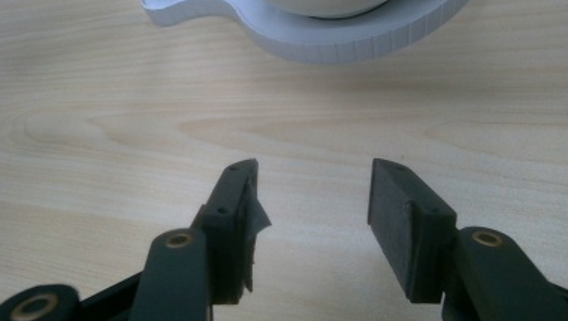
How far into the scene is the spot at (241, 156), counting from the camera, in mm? 184 millimetres.
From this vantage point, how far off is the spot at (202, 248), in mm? 67 millimetres.
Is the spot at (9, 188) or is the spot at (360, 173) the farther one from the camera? The spot at (9, 188).
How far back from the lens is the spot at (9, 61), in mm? 315 millimetres.
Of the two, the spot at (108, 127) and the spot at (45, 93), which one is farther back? The spot at (45, 93).
